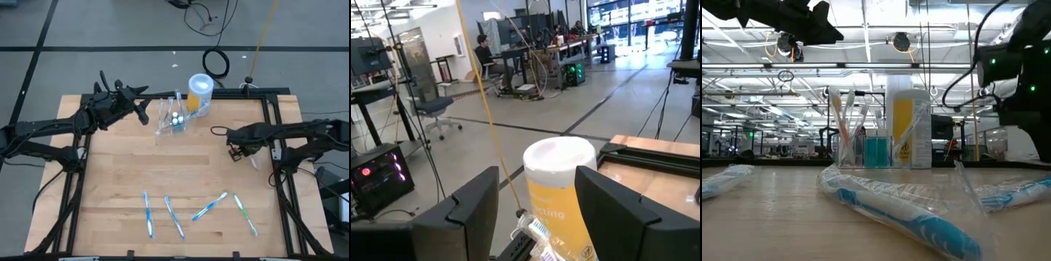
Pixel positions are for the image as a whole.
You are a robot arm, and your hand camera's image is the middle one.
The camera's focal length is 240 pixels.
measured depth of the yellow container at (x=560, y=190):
0.31 m
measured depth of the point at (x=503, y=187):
2.07 m
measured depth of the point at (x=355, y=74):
2.24 m
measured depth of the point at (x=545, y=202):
0.33 m
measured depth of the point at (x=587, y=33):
5.39 m
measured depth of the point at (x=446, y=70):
6.21 m
